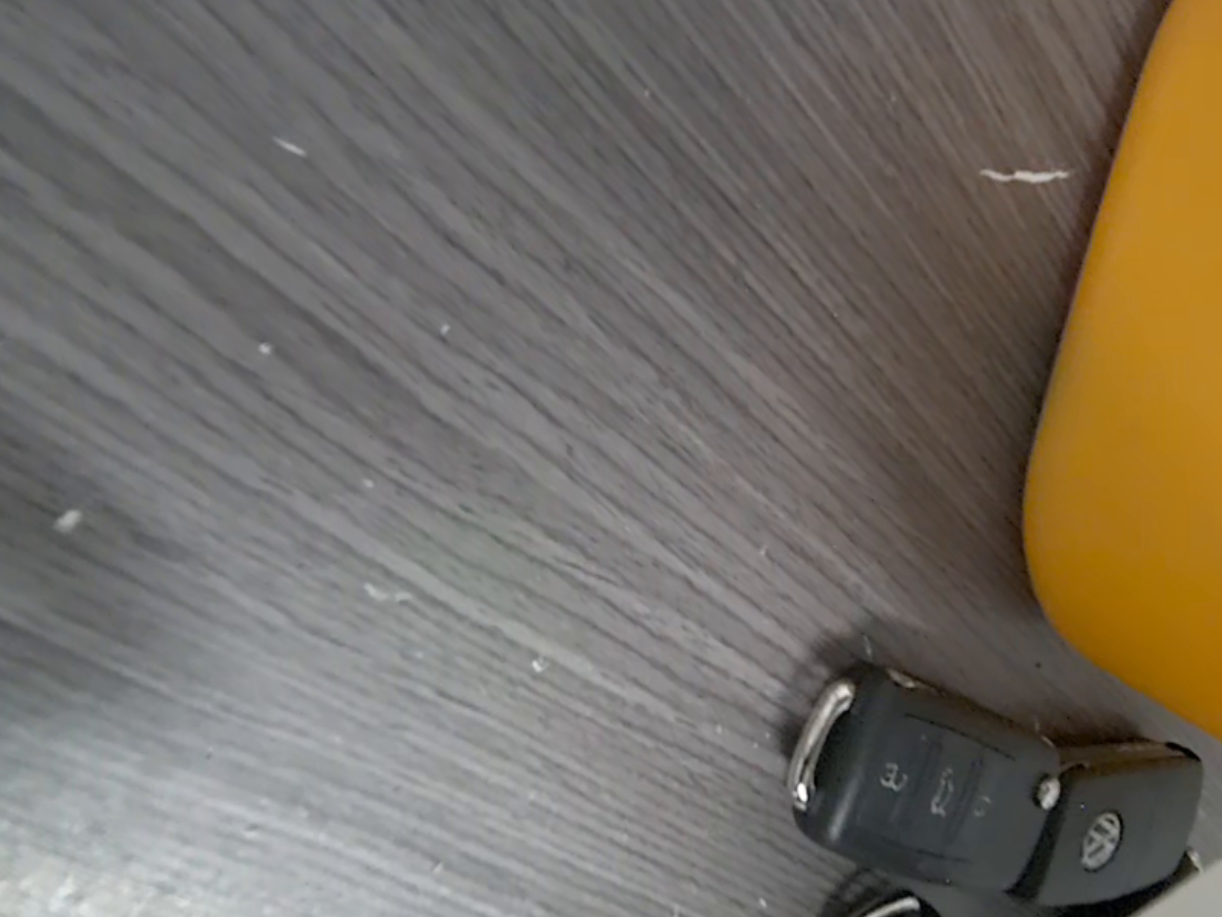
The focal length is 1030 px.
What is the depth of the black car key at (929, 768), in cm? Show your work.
Actual span: about 3.3 cm
Opposite edges: (887, 874), (957, 699)
Apparent span = sqrt((957 - 887)^2 + (874 - 699)^2) = 188 px
Distance = focal length * actual span / apparent span = 1030 * 3.3 / 188 = 18.1 cm
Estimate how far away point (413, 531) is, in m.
0.14
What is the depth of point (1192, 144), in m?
0.17
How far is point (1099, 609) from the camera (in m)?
0.19
